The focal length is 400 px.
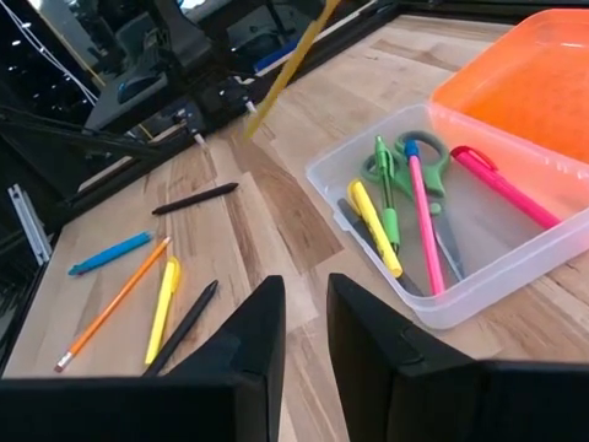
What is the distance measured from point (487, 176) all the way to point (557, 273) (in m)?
0.092

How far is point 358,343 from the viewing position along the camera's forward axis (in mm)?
75

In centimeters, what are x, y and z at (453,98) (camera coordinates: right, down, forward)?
(15.3, -11.8, 39.5)

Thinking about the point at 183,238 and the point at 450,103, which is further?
the point at 183,238

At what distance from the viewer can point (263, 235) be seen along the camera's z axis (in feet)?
1.320

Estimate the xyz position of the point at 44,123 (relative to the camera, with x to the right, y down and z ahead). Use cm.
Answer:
(-43.1, -16.9, 65.0)

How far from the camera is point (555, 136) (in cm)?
31.3

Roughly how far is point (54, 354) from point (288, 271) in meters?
0.285

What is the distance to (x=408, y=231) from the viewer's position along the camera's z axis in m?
0.313

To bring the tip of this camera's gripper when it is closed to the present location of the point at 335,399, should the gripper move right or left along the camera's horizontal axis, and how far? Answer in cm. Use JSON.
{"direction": "right", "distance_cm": 2.2}

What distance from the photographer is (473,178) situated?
1.062 feet

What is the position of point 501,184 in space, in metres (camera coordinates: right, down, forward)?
(0.148, -0.026, 0.295)

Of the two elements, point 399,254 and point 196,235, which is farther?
point 196,235

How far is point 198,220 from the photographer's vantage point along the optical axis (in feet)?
1.604

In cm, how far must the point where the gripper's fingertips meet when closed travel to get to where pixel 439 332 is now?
16.8

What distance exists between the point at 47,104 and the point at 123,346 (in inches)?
141.68

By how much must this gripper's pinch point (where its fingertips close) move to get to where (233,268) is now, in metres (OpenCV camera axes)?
(-0.062, 0.027, 0.275)

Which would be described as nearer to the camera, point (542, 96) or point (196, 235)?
point (542, 96)

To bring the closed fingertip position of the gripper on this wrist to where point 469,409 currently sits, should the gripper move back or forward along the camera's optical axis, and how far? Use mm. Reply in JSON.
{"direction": "back", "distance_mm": 66}

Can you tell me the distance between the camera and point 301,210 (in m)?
0.407

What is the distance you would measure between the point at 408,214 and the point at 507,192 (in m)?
0.071

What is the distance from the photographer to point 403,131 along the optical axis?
1.301 ft

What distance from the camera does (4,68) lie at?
116.32 inches

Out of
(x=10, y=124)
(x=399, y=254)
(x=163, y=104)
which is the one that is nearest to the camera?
(x=399, y=254)

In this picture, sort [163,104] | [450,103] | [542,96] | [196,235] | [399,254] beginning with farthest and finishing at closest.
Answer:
[163,104]
[196,235]
[450,103]
[542,96]
[399,254]

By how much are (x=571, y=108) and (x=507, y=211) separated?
11.3cm

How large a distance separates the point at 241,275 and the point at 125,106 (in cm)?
80.3
